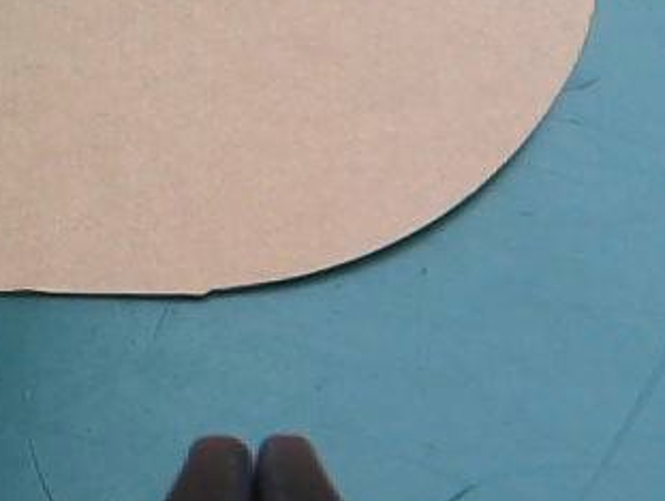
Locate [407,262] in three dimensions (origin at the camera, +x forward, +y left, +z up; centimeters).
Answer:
(23.4, -1.6, -0.3)

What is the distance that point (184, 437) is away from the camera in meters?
0.214

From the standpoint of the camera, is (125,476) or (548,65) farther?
(548,65)

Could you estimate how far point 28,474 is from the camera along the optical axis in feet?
0.683

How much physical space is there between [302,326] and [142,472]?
4.5 centimetres

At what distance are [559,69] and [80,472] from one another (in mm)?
143

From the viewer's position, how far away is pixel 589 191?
0.245 metres

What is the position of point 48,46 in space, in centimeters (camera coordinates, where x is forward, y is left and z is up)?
(24.3, 6.7, 4.8)

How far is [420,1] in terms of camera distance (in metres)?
0.258

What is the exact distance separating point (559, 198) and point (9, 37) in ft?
0.433

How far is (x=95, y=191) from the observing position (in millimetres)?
231

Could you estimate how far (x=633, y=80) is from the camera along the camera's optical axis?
25.7cm

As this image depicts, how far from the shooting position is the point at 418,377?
0.225 metres

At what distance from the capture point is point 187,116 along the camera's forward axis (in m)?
0.240

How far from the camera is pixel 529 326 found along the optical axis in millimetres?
232

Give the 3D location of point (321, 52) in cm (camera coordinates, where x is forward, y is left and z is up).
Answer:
(25.0, 0.3, 4.7)

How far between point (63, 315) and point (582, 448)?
0.365 feet

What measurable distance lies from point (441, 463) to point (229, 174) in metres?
0.077

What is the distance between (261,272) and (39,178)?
0.054 meters
